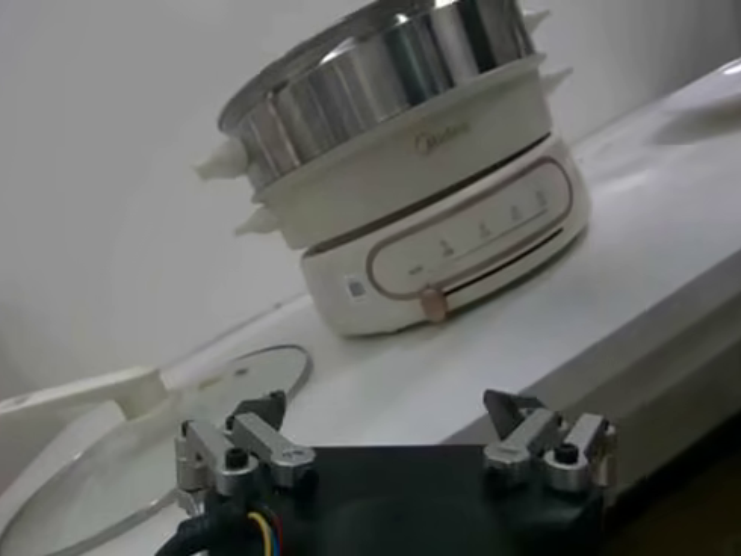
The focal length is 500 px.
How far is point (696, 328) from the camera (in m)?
0.271
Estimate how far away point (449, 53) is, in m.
0.347
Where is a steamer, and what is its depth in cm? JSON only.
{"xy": [386, 68], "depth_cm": 34.4}
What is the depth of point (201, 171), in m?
0.449
